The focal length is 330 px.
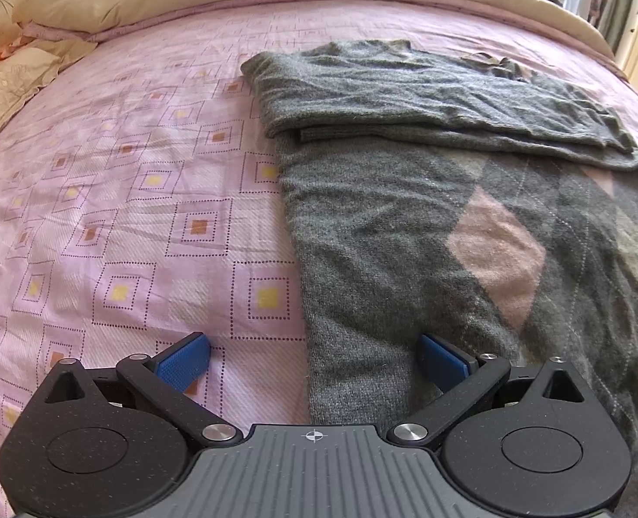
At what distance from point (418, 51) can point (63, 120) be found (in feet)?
1.383

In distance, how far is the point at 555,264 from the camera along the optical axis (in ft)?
0.477

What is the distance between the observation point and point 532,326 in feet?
0.419

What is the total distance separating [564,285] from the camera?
139 mm

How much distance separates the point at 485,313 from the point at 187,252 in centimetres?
14.6

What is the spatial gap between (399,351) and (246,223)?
9.8 cm

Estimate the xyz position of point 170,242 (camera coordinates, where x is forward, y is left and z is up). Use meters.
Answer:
(0.159, 0.078, 0.009)

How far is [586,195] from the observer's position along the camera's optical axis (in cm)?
17.6

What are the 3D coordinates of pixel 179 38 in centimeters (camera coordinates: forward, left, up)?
(38.1, 21.3, 34.1)

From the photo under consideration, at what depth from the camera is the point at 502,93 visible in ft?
0.789

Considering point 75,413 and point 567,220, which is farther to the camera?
point 567,220

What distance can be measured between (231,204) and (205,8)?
61.3 cm

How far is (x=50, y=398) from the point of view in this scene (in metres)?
0.059

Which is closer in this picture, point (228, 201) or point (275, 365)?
point (275, 365)

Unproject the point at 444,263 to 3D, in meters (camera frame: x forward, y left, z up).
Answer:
(0.143, -0.059, -0.002)

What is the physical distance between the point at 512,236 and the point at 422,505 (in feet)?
0.500

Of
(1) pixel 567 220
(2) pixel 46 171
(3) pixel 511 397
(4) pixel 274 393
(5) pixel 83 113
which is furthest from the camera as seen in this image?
(5) pixel 83 113

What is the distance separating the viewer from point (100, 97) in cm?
27.8

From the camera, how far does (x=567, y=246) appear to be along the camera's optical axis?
14.9cm

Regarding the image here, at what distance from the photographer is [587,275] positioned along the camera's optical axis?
0.460 ft

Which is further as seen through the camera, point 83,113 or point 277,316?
point 83,113

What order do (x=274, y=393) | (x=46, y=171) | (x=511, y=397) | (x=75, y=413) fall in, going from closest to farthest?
1. (x=75, y=413)
2. (x=511, y=397)
3. (x=274, y=393)
4. (x=46, y=171)

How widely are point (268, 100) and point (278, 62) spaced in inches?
2.29
